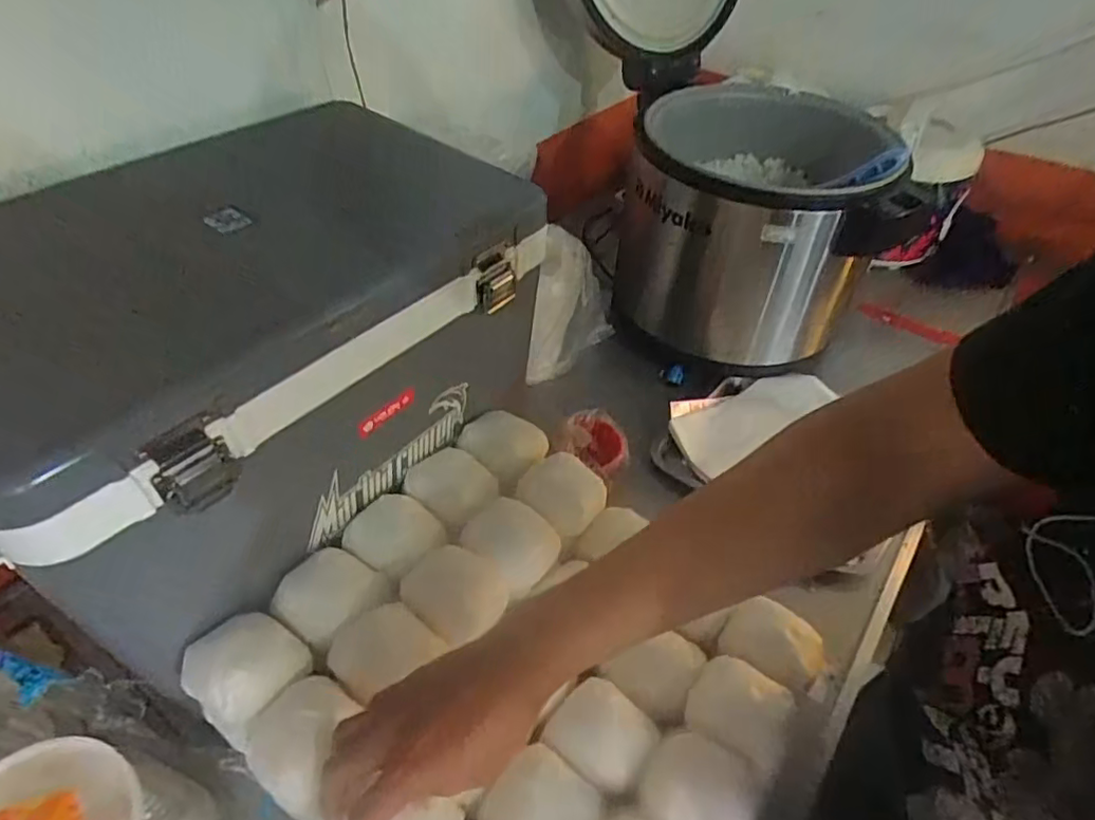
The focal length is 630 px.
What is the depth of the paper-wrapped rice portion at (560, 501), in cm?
63.1
